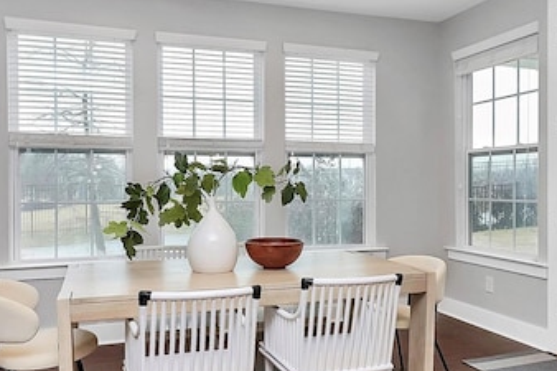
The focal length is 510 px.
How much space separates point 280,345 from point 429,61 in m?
3.56

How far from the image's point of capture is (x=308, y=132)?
4.60 metres

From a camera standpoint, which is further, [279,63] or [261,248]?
[279,63]

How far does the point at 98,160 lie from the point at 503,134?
10.9 ft

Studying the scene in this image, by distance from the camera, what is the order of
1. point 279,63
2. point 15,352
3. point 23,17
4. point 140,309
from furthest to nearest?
point 279,63
point 23,17
point 15,352
point 140,309

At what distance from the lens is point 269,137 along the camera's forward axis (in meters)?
4.43

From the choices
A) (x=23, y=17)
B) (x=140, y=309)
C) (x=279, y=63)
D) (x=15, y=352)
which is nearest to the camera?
(x=140, y=309)

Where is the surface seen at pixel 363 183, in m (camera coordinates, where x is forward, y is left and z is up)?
(4.83, -0.79, 0.01)

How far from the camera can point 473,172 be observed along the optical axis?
4.74m

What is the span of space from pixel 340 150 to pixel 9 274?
2.89 metres

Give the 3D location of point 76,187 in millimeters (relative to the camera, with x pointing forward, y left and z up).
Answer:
(3880, 1558, -14)

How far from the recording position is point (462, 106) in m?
4.82

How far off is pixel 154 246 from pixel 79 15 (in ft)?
6.05

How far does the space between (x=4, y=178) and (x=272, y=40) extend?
2.42 m

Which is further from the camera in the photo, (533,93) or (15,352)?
(533,93)

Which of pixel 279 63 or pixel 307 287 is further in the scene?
pixel 279 63

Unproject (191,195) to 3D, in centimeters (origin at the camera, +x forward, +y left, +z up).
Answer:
(267, 46, -5)

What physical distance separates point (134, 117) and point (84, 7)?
90cm

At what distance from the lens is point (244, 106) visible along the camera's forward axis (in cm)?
438

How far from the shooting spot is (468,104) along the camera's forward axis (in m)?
4.78

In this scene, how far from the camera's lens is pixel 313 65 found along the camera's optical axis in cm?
461

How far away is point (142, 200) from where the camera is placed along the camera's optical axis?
355 cm

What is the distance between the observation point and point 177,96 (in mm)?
4157
